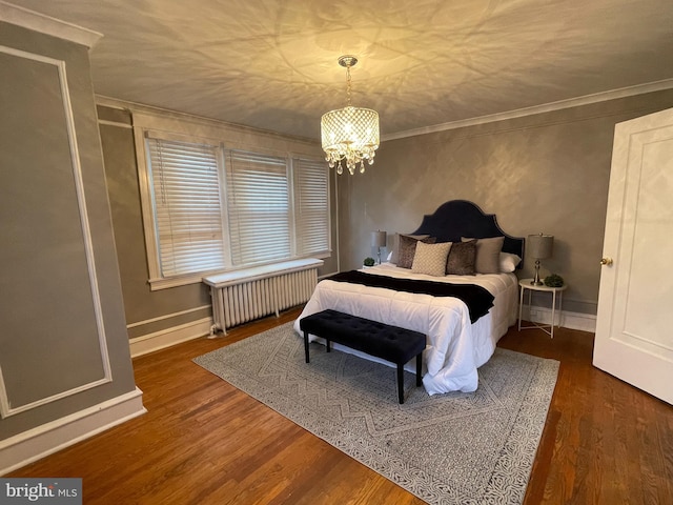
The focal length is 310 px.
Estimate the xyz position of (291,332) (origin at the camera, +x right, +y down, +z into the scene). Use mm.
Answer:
(-519, 935, 3604)

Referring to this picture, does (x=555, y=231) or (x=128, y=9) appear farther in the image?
(x=555, y=231)

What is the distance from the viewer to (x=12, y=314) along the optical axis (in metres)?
1.73

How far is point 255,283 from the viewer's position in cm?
383

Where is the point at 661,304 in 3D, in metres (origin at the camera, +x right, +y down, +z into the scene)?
(2.35, 0.38, 2.24)

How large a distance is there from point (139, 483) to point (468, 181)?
422 centimetres

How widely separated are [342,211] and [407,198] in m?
1.19

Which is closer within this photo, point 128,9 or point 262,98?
point 128,9

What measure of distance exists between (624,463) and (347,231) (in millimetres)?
4158

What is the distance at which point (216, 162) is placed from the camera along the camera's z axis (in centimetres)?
362

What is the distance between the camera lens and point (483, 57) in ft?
7.20

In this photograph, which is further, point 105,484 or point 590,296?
point 590,296

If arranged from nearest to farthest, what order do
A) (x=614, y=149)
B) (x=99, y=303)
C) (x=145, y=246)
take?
(x=99, y=303)
(x=614, y=149)
(x=145, y=246)

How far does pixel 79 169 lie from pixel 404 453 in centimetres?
257

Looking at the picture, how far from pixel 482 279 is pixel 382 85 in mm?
2128

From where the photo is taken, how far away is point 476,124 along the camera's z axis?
383 centimetres

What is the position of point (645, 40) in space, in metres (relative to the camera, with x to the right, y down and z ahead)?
(2.01, -1.38, 2.02)

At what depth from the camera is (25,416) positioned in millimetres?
1817

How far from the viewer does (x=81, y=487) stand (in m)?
1.66

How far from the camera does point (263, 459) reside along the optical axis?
5.98 ft

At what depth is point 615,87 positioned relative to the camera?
114 inches

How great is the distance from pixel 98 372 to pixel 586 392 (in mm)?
3480

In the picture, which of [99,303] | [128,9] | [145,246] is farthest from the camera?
[145,246]
